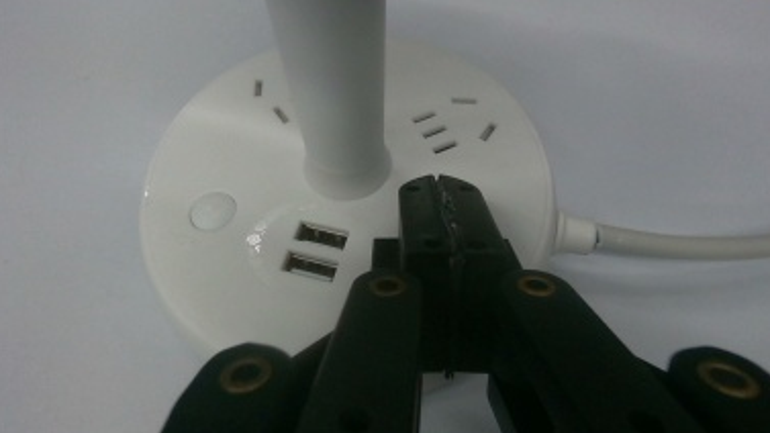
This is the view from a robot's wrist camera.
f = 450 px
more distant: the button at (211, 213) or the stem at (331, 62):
button
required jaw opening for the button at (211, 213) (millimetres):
12
